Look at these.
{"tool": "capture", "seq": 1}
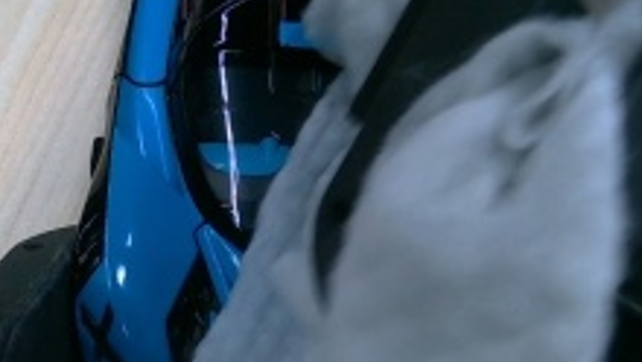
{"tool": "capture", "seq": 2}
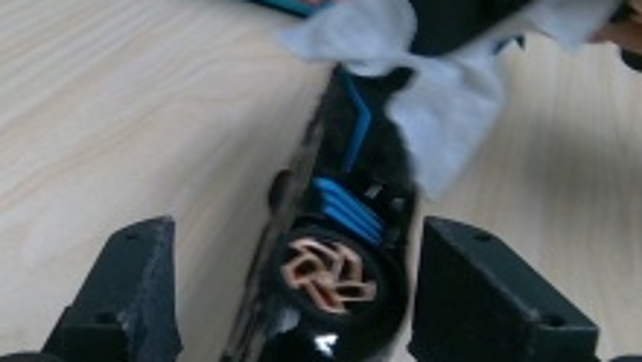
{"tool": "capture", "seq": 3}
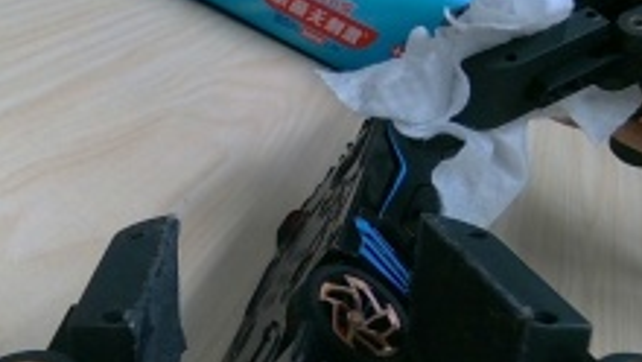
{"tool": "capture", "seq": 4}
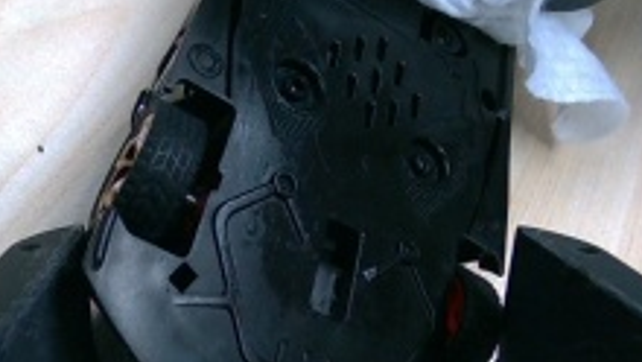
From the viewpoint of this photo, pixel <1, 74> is 12 centimeters away.
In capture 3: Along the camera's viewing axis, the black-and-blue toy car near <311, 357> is 8 centimeters out.
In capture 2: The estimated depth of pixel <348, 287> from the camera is 9 centimeters.
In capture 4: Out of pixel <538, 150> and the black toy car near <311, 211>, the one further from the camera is pixel <538, 150>.
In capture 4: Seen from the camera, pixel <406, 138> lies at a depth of 9 centimeters.
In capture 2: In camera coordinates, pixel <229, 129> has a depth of 24 centimeters.
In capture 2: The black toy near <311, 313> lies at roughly 9 centimeters from the camera.
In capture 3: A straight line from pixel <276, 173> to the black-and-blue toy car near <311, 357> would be 16 centimeters long.
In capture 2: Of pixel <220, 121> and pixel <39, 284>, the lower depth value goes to pixel <39, 284>.
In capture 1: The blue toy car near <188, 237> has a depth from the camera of 8 centimeters.
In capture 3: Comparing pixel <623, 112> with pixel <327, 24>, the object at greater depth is pixel <327, 24>.
